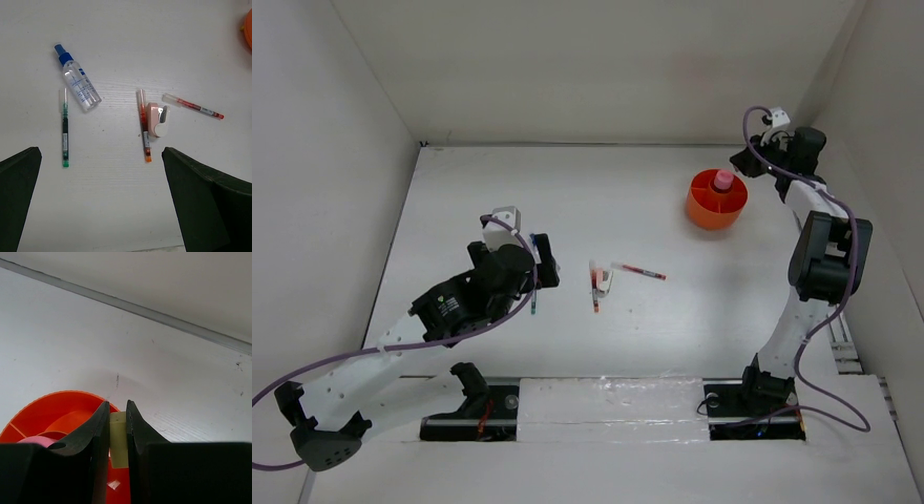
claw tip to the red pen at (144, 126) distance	25 centimeters
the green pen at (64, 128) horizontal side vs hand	Left
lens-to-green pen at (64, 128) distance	36 centimeters
